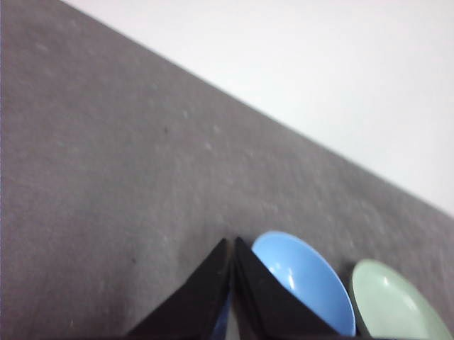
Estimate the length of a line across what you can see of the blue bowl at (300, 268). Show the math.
True size ≈ 13.2 cm
Edges: (265, 234), (355, 323)
Apparent size = √((355 − 265)² + (323 − 234)²) = 127 px
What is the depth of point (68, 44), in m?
0.519
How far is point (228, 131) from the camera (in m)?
0.619
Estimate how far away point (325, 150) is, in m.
0.859
